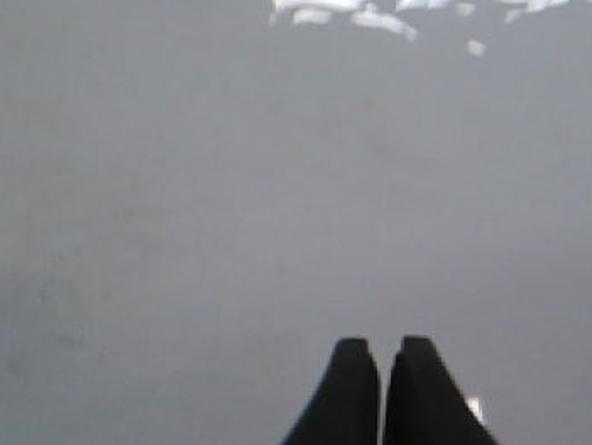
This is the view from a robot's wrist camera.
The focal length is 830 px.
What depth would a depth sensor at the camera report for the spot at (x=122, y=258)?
Close to 23.5 cm.
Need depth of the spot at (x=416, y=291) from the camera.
Around 23.2 cm.
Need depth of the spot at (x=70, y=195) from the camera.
Looks like 23.9 cm.
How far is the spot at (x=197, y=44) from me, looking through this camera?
I'd estimate 24.5 cm.
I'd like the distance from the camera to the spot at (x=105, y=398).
It's about 22.7 cm away.
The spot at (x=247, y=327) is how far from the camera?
The spot at (x=247, y=327) sits about 23.2 cm away.
